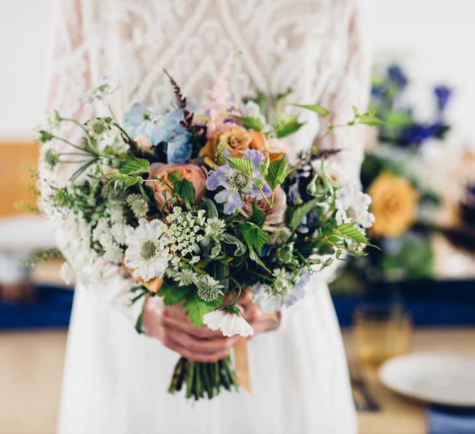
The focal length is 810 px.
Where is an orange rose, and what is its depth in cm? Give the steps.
Position in the image: (233, 142)
Endpoints: (199, 151), (264, 136)
Span in pixels = √((264 - 199)² + (151 - 136)²) = 67 px
Actual span ≈ 6.3 cm
Distance from the camera = focal length × actual span / span in pixels = 810 × 6.3 / 67 = 76.2 cm
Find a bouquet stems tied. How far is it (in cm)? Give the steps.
Position in the image: (202, 378)
Endpoints: (170, 381), (235, 375)
Span in pixels = √((235 - 170)² + (381 - 375)²) = 65 px
Actual span ≈ 7.2 cm
Distance from the camera = focal length × actual span / span in pixels = 810 × 7.2 / 65 = 89.7 cm
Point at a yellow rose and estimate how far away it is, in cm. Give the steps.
Position in the image: (392, 205)
Endpoints: (391, 174), (393, 237)
Span in pixels = √((393 - 391)² + (237 - 174)²) = 63 px
Actual span ≈ 9.9 cm
Distance from the camera = focal length × actual span / span in pixels = 810 × 9.9 / 63 = 127.3 cm
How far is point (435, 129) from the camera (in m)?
1.316
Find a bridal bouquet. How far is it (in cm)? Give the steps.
Position in the image: (201, 209)
Endpoints: (42, 162), (363, 245)
Span in pixels = √((363 - 42)² + (245 - 162)²) = 332 px
Actual span ≈ 31.4 cm
Distance from the camera = focal length × actual span / span in pixels = 810 × 31.4 / 332 = 76.6 cm
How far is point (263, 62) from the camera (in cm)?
96.1
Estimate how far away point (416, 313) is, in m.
1.394
